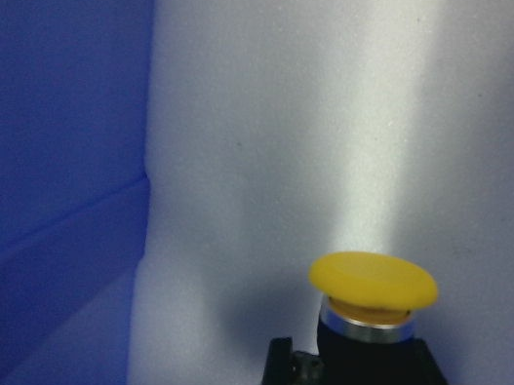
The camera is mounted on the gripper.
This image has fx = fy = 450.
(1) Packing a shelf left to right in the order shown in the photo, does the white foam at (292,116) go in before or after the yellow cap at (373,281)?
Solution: Before.
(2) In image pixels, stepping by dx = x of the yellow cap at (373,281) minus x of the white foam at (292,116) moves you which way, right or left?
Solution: Right.
